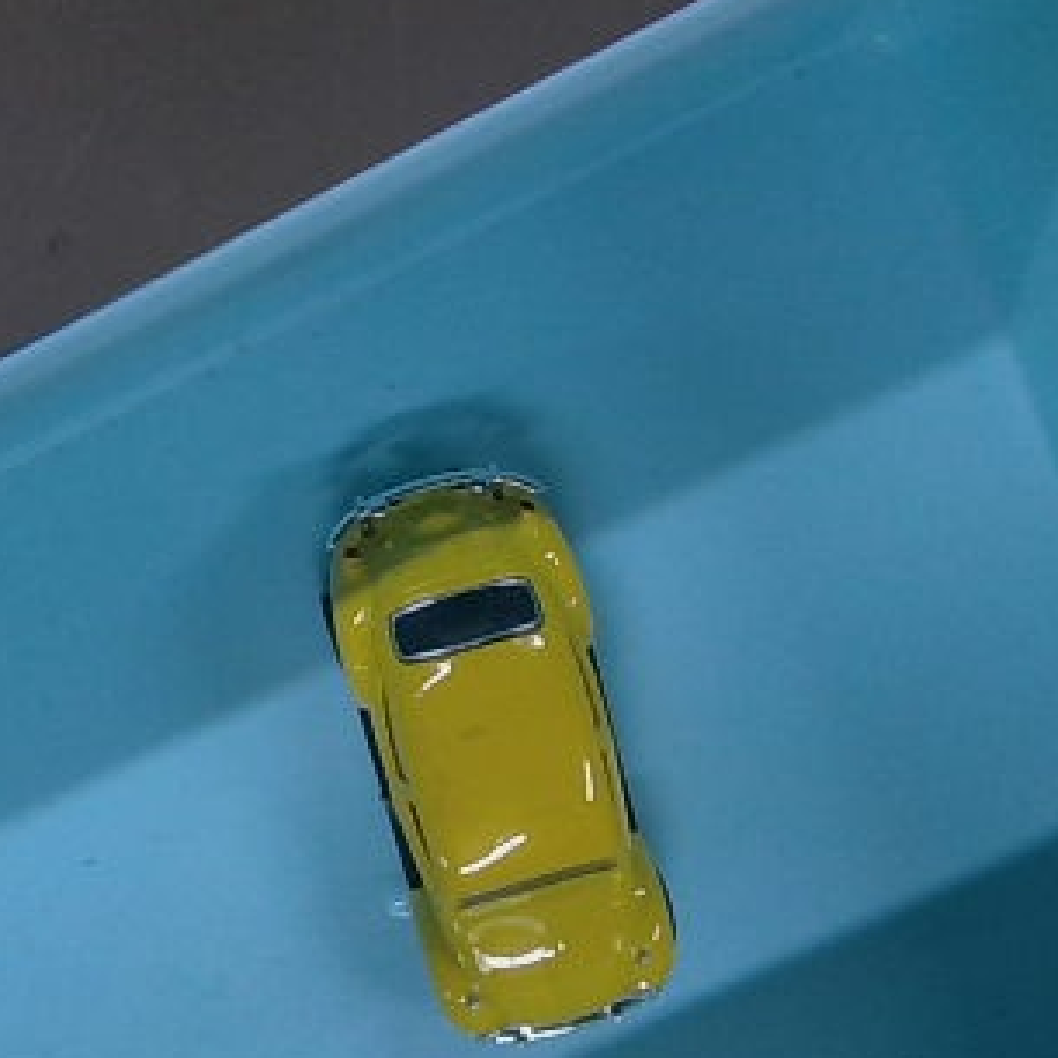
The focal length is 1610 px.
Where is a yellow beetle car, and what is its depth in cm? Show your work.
Location: (456, 587)
Opposite edges: (419, 480), (577, 1023)
Size in the image = √((577 − 419)² + (1023 − 480)²) = 566 px
Real size ≈ 10.0 cm
Depth = focal length × real size / size in the image = 1610 × 10.0 / 566 = 28.4 cm
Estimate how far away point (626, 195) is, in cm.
28.8
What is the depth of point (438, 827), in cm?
28.0
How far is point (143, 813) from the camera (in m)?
0.313
